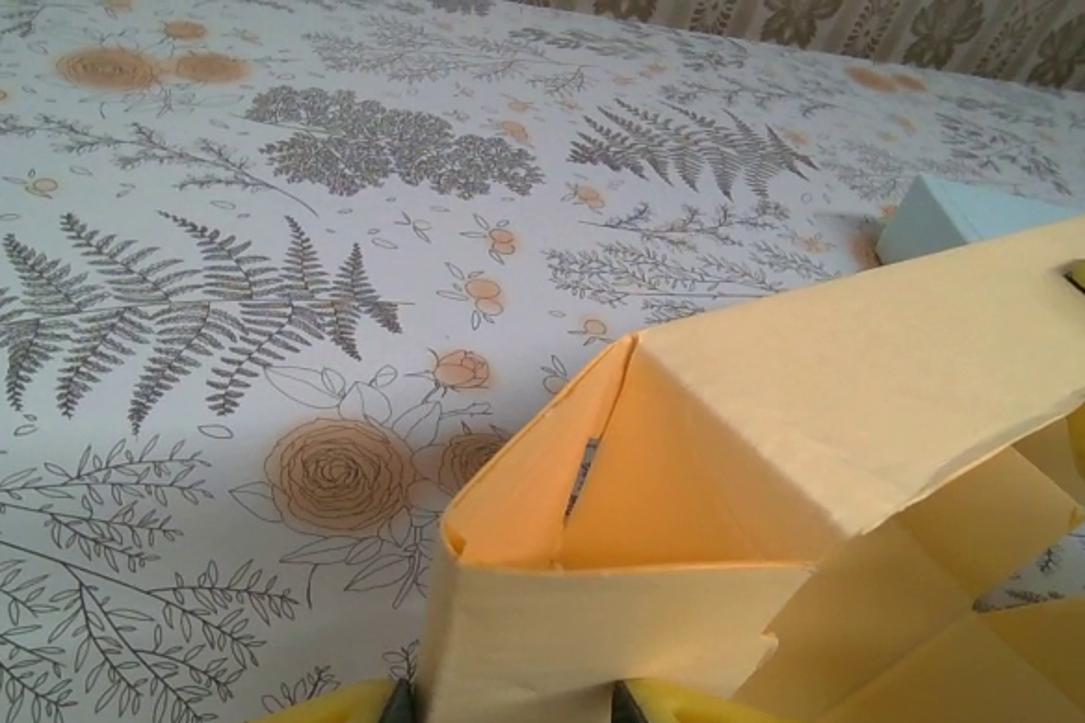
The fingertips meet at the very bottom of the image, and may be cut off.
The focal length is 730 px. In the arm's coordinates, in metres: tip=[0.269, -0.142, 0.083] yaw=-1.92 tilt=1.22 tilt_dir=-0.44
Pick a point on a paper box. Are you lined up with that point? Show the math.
Paper box: at (833, 460)
Where the gripper would land if lowered vertically: (516, 712)
Offset right in the image ~ 0.031 m
Offset up in the image ~ 0.019 m
Image right, in the arm's axes = (cos(yaw), sin(yaw)) = (cos(-1.92), sin(-1.92)) = (-0.342, -0.940)
Image up, in the arm's axes = (-sin(yaw), cos(yaw)) = (0.940, -0.342)
Move = offset right * image right + offset up * image up = 0.031 * (-0.342, -0.940) + 0.019 * (0.940, -0.342) = (0.007, -0.036) m
Target = tip + move = (0.269, -0.142) + (0.007, -0.036) = (0.276, -0.178) m
Length of the move = sqrt(0.007**2 + (-0.036)**2) = 0.037 m
Lined up (within 0.02 m)? 0.037 >= 0.02, so no
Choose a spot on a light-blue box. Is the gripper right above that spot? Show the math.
Light-blue box: at (944, 214)
Where the gripper would land if lowered vertically: (516, 712)
Offset right in the image ~ 0.193 m
Offset up in the image ~ 0.236 m
Image right, in the arm's axes = (cos(yaw), sin(yaw)) = (cos(-1.92), sin(-1.92)) = (-0.342, -0.940)
Image up, in the arm's axes = (-sin(yaw), cos(yaw)) = (0.940, -0.342)
Move = offset right * image right + offset up * image up = 0.193 * (-0.342, -0.940) + 0.236 * (0.940, -0.342) = (0.156, -0.262) m
Target = tip + move = (0.269, -0.142) + (0.156, -0.262) = (0.425, -0.404) m
Length of the move = sqrt(0.156**2 + (-0.262)**2) = 0.305 m
Lined up (within 0.02 m)? 0.305 >= 0.02, so no
